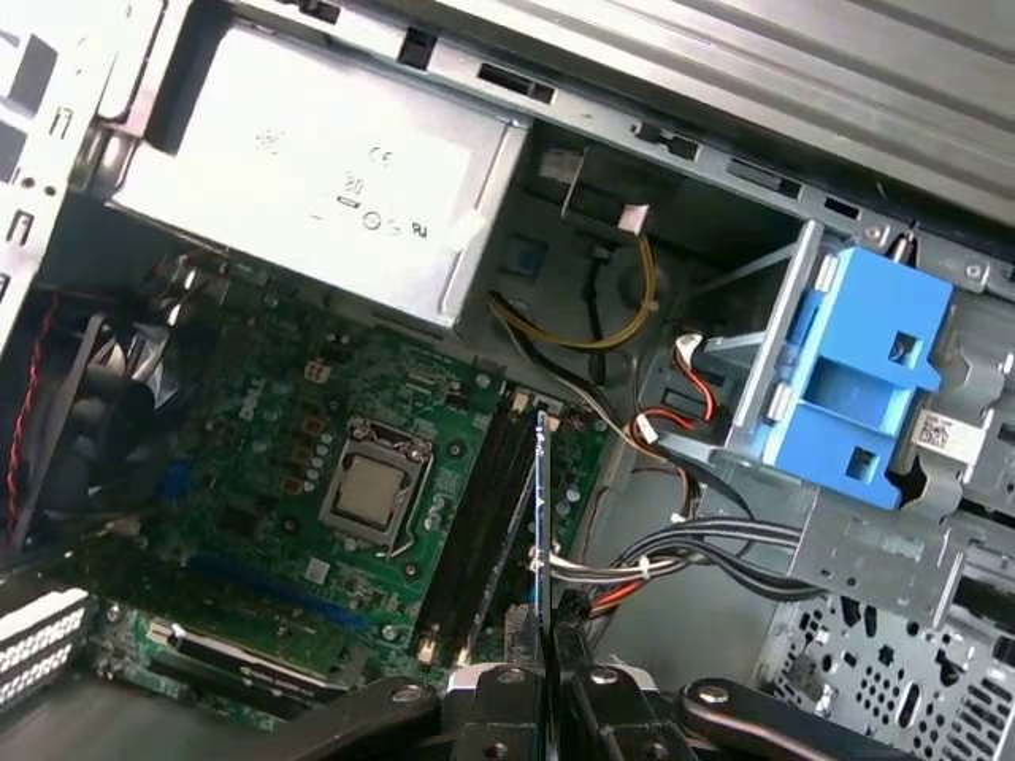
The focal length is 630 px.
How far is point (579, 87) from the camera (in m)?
0.213
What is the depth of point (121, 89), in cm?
21.0
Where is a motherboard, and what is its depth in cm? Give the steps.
Location: (333, 543)
Opposite edges: (238, 716), (411, 337)
Apparent span = √((411 − 238)² + (716 − 337)²) = 417 px
Actual span ≈ 24.3 cm
Distance = focal length × actual span ÷ apparent span = 630 × 24.3 ÷ 417 = 36.7 cm
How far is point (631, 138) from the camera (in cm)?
21.5
